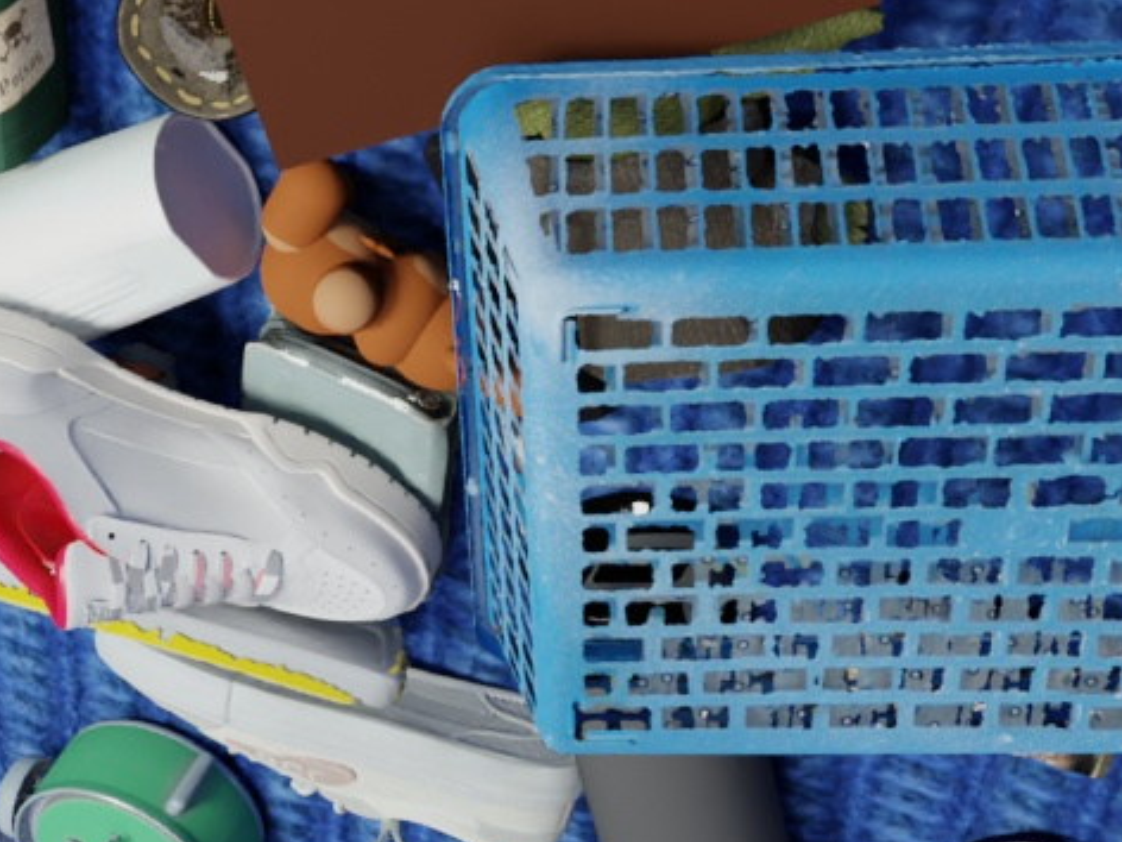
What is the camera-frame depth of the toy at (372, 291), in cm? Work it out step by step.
Edges: (263, 202), (461, 378)
Real size across the view ≈ 10.3 cm
Size in pixels = sqrt((461 - 263)^2 + (378 - 202)^2) = 265 px
Focal length ≈ 2180 px
Distance = focal length * real size / size in pixels = 2180 * 10.3 / 265 = 84.7 cm
